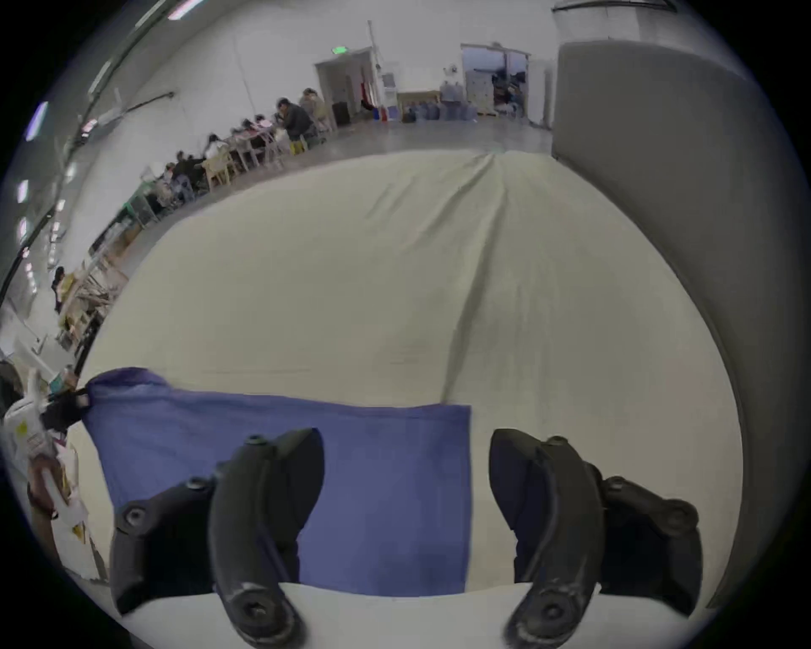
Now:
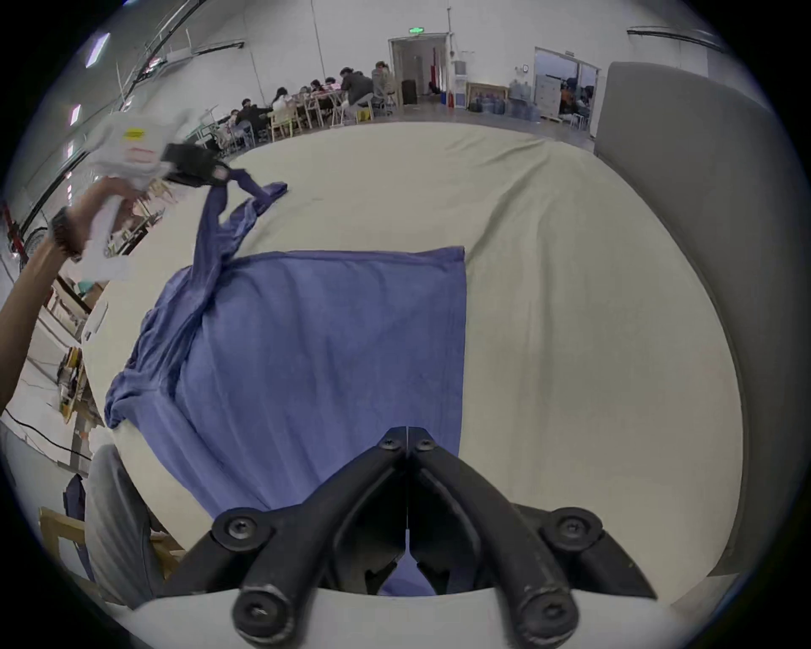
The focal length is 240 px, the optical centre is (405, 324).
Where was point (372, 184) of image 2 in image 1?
[259, 337]
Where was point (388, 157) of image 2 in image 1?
[285, 256]
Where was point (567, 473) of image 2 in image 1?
out of view
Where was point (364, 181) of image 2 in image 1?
[250, 328]
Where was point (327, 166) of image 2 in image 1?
[218, 282]
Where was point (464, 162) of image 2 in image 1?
[388, 246]
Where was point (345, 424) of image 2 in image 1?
out of view
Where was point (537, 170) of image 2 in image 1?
[499, 228]
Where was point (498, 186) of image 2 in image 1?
[444, 304]
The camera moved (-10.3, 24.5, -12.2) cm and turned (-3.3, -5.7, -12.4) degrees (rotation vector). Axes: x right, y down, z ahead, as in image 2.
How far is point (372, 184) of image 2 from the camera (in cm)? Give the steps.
Match in image 1: (259, 337)
Lens distortion: too large to triangulate
Estimated depth ≈ 43.1 cm
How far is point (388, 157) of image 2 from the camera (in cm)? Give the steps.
Match in image 1: (285, 256)
Lens distortion: too large to triangulate
Estimated depth ≈ 52.7 cm
